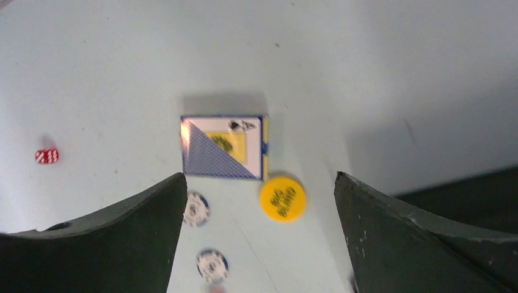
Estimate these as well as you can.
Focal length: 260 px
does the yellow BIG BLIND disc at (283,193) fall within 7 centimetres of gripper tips Nope.
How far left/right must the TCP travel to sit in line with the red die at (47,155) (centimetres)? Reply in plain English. The sideways correction needed to align the end effector with the red die at (47,155) is 27.7 centimetres left.
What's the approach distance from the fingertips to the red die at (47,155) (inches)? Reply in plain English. The red die at (47,155) lies ahead of the gripper tips, along the gripper axis, by 4.9 inches.
